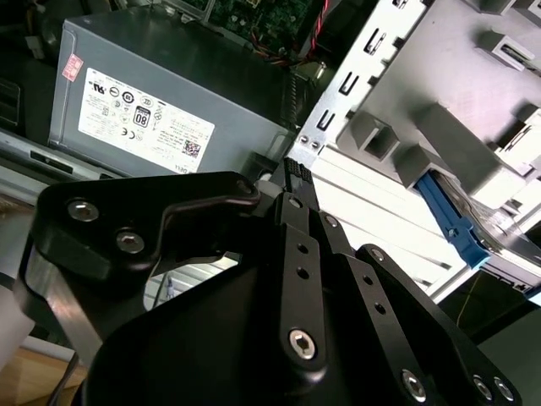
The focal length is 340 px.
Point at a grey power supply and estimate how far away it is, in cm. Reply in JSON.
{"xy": [170, 94], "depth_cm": 19.3}
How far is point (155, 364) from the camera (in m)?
0.057
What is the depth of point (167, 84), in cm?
18.9
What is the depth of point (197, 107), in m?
0.196
